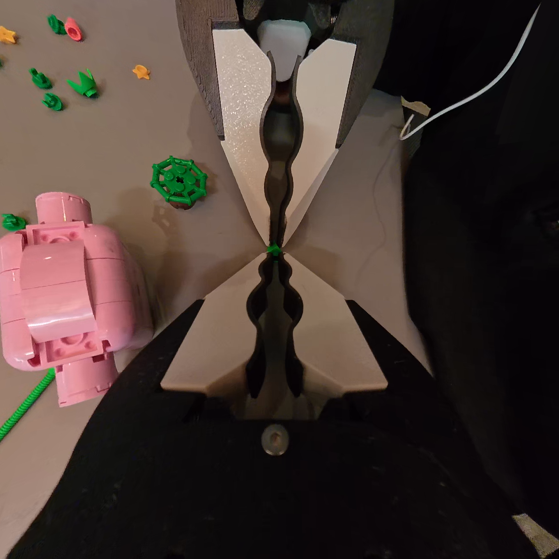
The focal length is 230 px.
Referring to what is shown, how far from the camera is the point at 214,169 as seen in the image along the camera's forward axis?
16.0 centimetres

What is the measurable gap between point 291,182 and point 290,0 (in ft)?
0.227

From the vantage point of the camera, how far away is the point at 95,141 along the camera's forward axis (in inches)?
5.42

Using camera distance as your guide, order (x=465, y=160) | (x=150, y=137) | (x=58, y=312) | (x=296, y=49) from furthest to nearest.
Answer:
(x=465, y=160), (x=150, y=137), (x=296, y=49), (x=58, y=312)

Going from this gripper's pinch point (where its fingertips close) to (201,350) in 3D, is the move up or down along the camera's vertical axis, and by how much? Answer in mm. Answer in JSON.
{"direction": "down", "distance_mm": 37}

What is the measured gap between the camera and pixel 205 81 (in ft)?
0.347

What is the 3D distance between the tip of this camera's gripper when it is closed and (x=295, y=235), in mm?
26

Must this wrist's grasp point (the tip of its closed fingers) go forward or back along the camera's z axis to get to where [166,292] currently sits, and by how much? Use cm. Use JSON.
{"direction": "back", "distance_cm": 2.1}

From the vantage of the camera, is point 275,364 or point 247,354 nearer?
point 247,354

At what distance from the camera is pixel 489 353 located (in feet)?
0.507

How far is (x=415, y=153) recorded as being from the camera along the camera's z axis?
0.218 m

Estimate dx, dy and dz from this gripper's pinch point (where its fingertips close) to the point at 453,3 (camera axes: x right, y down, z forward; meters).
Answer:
(0.132, -0.196, 0.026)

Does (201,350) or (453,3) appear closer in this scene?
(201,350)

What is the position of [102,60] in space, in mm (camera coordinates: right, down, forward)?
(-114, -141, 151)

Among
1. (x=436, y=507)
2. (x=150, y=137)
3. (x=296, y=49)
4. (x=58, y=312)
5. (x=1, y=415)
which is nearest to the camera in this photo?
(x=436, y=507)

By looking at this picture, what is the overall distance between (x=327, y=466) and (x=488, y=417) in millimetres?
176

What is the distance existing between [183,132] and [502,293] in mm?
234

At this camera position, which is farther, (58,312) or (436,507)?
(58,312)

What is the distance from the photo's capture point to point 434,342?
0.565ft

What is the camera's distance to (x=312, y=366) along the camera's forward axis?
0.069m

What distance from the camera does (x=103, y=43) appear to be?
154 millimetres

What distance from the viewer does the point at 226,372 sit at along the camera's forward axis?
67 millimetres

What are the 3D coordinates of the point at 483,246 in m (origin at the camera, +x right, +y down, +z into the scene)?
(0.139, -0.023, 0.160)

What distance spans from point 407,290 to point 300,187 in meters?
0.125

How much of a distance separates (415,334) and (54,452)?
0.221m

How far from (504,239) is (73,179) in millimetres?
259

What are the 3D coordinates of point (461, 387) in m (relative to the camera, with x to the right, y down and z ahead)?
(0.126, 0.075, 0.163)
